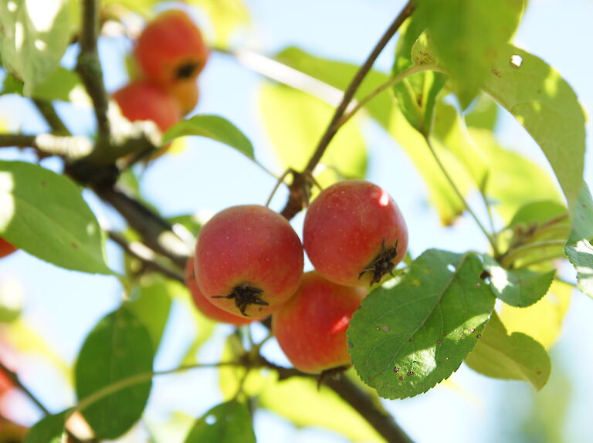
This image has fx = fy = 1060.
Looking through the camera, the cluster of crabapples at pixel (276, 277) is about 27.5 cm away.
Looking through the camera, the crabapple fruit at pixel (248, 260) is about 27.1 cm away.
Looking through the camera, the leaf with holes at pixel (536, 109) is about 25.6 cm away.
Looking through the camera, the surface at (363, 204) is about 27.5 cm away.
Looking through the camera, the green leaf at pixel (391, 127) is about 37.2 cm away.
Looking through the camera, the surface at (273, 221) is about 27.6 cm away.
